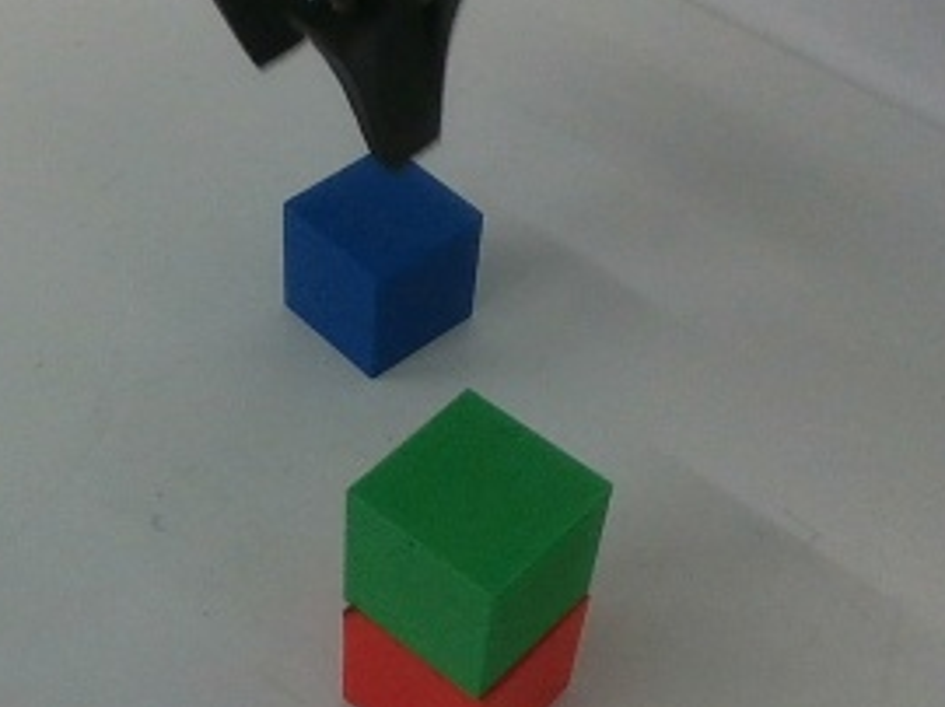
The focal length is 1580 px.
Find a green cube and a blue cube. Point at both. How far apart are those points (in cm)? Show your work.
Green cube: pixel (474, 512), depth ~ 40.3 cm
Blue cube: pixel (379, 232), depth ~ 55.0 cm
Offset in the image plane ~ 9.7 cm
Depth offset = 55.0 - 40.3 = 14.7 cm
Distance = sqrt(offset in the image plane**2 + depth offset**2) = sqrt(9.7**2 + 14.7**2) = 17.6 cm
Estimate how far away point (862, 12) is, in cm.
64.0
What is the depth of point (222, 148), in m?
0.656
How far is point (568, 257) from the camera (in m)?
0.623
